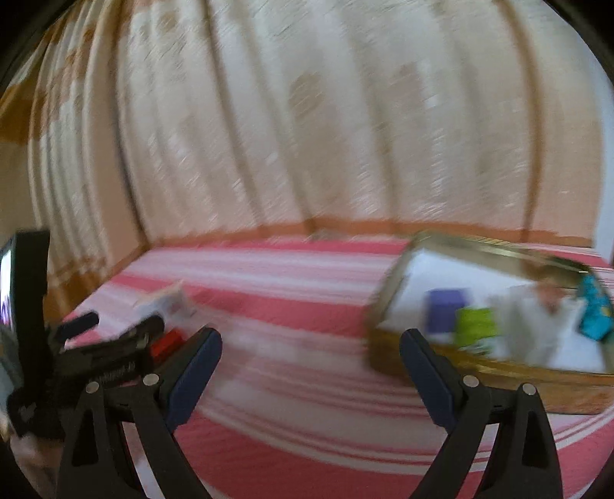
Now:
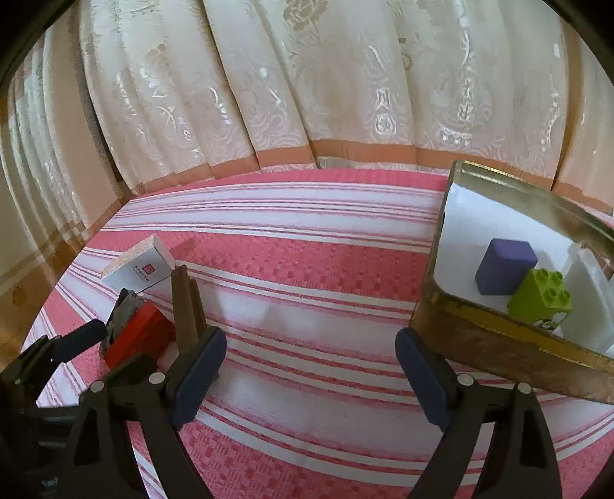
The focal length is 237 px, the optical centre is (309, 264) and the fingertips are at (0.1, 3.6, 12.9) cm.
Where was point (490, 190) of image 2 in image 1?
[446, 251]
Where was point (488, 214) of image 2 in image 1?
[442, 271]
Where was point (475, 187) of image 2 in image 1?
[435, 251]
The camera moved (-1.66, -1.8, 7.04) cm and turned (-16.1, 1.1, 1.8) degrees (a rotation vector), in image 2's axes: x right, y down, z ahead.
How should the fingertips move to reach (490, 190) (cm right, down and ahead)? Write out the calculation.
Match in image 1: (446, 251)
Lens distortion: too large to triangulate
Estimated depth ≈ 19.6 cm
Right of the camera ≈ 20.1 cm
Down from the camera ≈ -8.3 cm
From the fingertips = (right, down, depth) - fingertips = (20.1, -8.3, 19.6) - (0.1, 3.6, 12.9) = (20.0, -11.9, 6.7) cm
If I closed now, would that point be between the fingertips? no
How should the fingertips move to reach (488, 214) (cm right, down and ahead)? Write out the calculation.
Match in image 1: (442, 271)
Lens distortion: too large to triangulate
Estimated depth ≈ 19.2 cm
Right of the camera ≈ 18.8 cm
Down from the camera ≈ -5.3 cm
From the fingertips = (right, down, depth) - fingertips = (18.8, -5.3, 19.2) - (0.1, 3.6, 12.9) = (18.7, -8.9, 6.3) cm
If I closed now, would that point be between the fingertips? no
